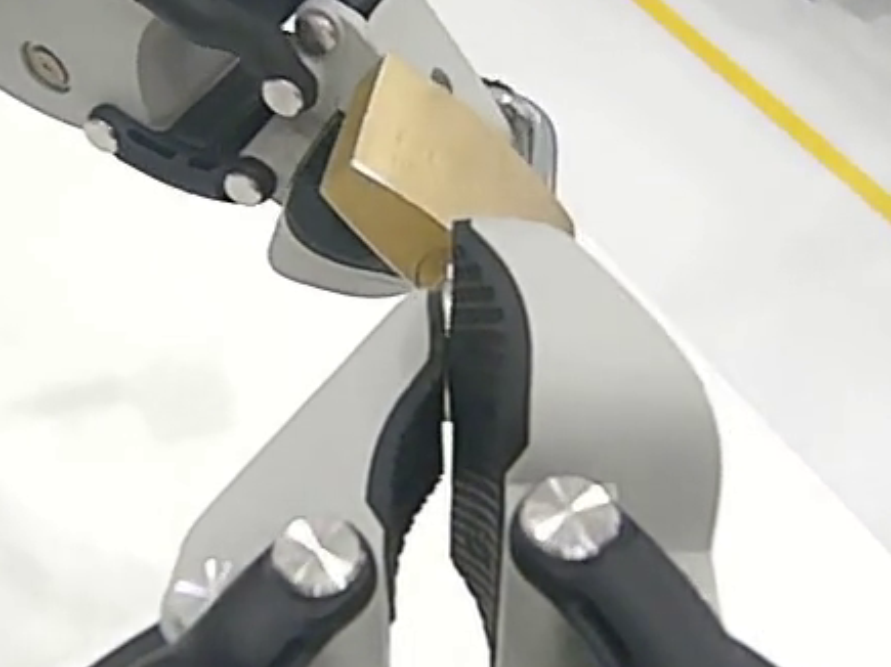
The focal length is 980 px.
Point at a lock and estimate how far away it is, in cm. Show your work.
Pixel: (437, 166)
Endpoints: (373, 249), (493, 129)
Apparent size = √((493 − 373)² + (249 − 129)²) = 170 px
Actual size ≈ 3.2 cm
Depth = focal length × actual size ÷ apparent size = 980 × 3.2 ÷ 170 = 18.4 cm
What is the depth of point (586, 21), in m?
2.28
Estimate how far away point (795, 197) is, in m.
2.00
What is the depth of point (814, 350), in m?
1.69
